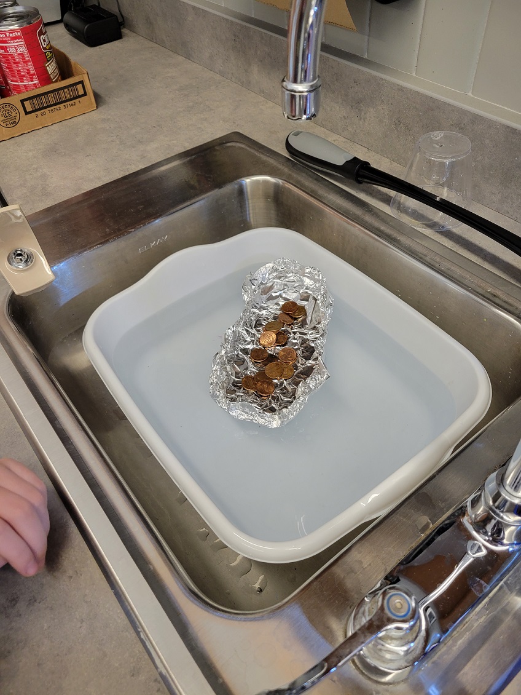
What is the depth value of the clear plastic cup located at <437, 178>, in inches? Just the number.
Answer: 27.8
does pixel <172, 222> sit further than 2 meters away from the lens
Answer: no
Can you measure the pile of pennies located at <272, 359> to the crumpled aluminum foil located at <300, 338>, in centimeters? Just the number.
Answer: 3.4
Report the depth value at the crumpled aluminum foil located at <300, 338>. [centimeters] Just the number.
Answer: 67.5
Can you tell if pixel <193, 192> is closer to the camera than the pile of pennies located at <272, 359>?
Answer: no
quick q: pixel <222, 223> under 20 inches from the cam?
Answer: no
